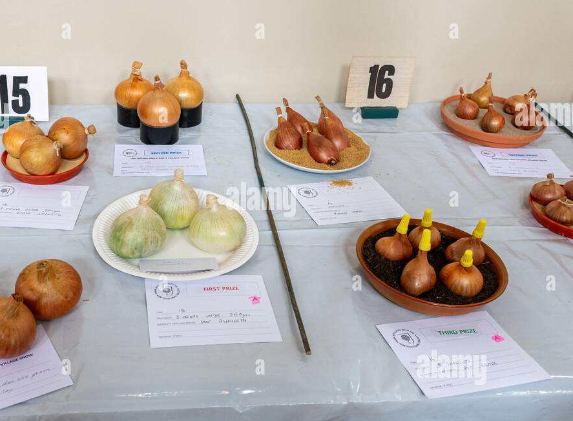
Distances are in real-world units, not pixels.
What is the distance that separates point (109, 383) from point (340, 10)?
1155 millimetres

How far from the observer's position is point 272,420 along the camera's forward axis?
31.5 inches

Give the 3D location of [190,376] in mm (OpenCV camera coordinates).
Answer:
(-133, 229, 795)

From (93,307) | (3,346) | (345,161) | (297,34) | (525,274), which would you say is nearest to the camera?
(3,346)

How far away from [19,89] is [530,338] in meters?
1.19

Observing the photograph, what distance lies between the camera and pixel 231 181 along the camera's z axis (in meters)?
1.25

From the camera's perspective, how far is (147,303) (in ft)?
2.95

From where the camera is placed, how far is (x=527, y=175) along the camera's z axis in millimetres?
1384

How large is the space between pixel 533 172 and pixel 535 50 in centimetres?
50

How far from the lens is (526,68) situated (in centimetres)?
175

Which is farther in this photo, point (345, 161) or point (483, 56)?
point (483, 56)

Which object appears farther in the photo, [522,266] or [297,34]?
[297,34]

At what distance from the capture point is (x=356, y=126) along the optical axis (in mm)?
1555

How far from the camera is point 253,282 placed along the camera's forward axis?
3.17 ft

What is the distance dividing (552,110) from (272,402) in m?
1.33

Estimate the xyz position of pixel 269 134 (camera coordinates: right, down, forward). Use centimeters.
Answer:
(-4, -18, 141)

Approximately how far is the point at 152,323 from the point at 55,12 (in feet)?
3.06

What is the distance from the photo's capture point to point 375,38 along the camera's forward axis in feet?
5.31

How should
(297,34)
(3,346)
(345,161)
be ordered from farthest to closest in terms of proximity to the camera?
(297,34) → (345,161) → (3,346)

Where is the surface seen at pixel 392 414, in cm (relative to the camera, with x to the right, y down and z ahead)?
(15, 29, 82)

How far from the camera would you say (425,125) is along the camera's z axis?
1582 mm

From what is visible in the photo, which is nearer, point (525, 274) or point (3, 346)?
point (3, 346)

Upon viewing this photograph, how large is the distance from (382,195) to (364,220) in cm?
11
